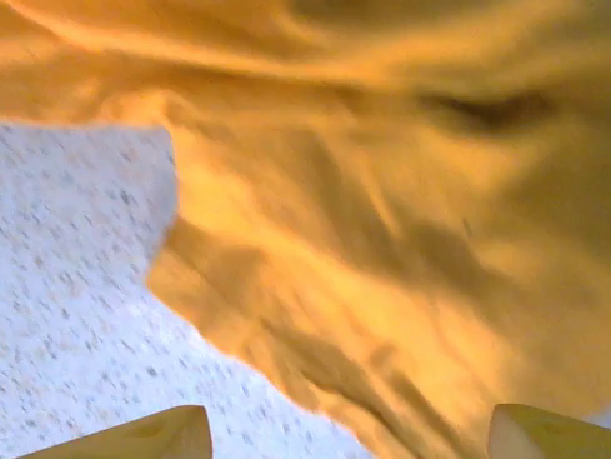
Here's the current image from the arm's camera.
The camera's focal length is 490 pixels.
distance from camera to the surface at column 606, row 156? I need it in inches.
about 5.3 in
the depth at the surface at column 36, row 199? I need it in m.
about 0.212 m
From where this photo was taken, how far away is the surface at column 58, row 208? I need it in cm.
about 21.0 cm
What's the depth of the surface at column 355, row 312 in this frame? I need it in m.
about 0.177 m
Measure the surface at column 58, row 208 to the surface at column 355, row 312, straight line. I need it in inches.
about 5.2 in
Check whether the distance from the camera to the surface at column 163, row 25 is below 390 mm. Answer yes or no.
yes
